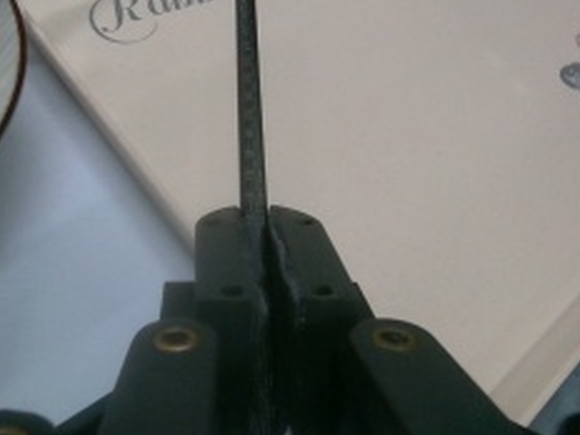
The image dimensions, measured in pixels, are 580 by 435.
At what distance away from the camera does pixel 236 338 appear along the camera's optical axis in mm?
78

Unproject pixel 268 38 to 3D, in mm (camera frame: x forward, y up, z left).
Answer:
(253, 83, 11)

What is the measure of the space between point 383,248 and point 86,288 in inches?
4.39

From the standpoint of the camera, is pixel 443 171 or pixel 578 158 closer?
pixel 443 171

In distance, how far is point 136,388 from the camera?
0.061m

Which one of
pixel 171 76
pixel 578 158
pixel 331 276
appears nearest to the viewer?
pixel 331 276

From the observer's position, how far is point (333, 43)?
0.269m

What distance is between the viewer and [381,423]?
0.210 ft

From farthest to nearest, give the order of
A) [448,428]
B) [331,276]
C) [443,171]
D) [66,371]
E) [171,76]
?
[443,171] → [171,76] → [66,371] → [331,276] → [448,428]

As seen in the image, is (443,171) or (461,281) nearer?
(461,281)

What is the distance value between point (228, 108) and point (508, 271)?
13.0 centimetres

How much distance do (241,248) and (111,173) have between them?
4.35 inches

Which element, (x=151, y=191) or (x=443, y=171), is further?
(x=443, y=171)

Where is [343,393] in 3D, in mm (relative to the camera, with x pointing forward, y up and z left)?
(77, -24, -7)

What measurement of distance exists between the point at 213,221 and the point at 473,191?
17.5 cm

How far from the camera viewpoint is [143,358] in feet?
0.219

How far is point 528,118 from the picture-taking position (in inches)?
11.56

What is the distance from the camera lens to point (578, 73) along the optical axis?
33.5 cm

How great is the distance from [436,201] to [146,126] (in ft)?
0.404

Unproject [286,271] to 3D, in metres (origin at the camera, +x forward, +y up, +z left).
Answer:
(0.087, -0.009, 0.001)

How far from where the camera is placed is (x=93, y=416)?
0.210 ft

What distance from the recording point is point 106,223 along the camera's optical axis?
0.176 m

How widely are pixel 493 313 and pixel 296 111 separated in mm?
111
